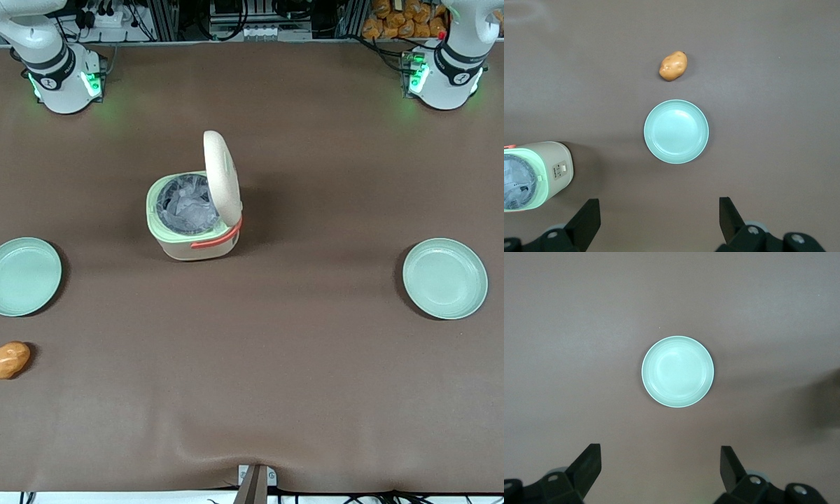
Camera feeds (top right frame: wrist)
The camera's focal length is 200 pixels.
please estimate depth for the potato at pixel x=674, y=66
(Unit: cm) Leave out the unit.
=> 57.6
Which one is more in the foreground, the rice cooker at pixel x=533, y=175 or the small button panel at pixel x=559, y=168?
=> rice cooker
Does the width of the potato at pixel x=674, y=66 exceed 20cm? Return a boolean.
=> False
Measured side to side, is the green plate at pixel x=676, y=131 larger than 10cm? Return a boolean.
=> True
